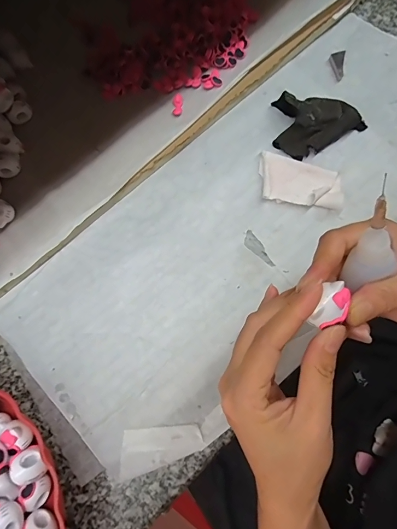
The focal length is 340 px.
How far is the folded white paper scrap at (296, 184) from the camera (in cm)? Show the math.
Edges: (259, 174), (341, 188)
Real size ≈ 8.0 cm
Apparent size = sqrt((341 - 259)^2 + (188 - 174)^2) = 83 px
Distance = focal length * real size / apparent size = 340 * 8.0 / 83 = 32.8 cm
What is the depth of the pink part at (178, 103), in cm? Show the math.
Edges: (178, 93), (177, 116)
Real size ≈ 2.4 cm
Apparent size = sqrt((178 - 177)^2 + (116 - 93)^2) = 23 px
Distance = focal length * real size / apparent size = 340 * 2.4 / 23 = 35.5 cm
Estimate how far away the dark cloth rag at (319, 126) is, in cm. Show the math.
Edges: (271, 104), (367, 127)
Real size ≈ 9.7 cm
Apparent size = sqrt((367 - 271)^2 + (127 - 104)^2) = 99 px
Distance = focal length * real size / apparent size = 340 * 9.7 / 99 = 33.3 cm
